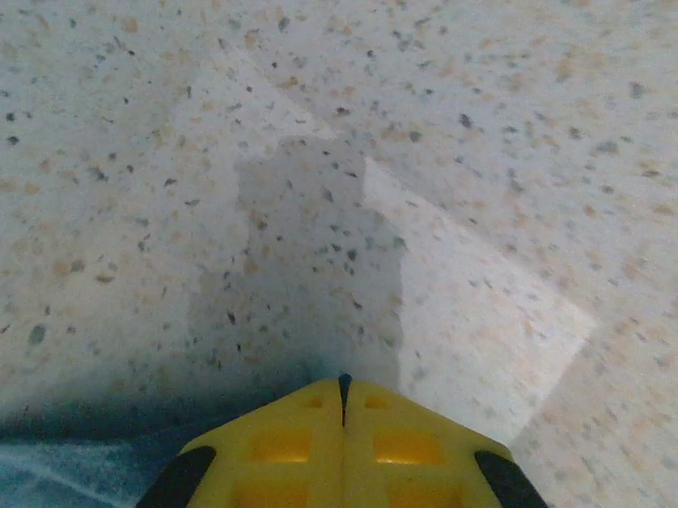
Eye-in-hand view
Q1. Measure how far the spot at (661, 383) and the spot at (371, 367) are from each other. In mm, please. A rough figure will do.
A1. I get 84 millimetres.

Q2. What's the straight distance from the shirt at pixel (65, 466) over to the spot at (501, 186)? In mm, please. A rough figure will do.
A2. My estimate is 128 millimetres.

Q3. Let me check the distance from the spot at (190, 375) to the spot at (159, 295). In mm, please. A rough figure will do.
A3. Roughly 22 millimetres in a straight line.

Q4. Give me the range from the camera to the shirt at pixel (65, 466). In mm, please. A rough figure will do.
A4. Roughly 100 millimetres from the viewpoint.

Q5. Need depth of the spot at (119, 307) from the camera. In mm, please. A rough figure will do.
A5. I'd estimate 100 millimetres.

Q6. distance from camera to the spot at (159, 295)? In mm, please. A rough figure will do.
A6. 100 millimetres from the camera.

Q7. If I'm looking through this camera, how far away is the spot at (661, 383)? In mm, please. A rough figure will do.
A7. Around 116 millimetres.

